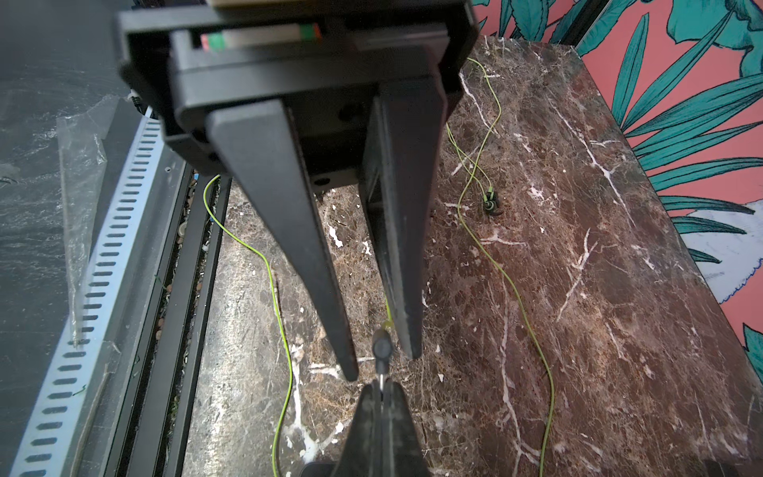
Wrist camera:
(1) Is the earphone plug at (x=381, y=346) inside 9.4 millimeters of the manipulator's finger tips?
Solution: nope
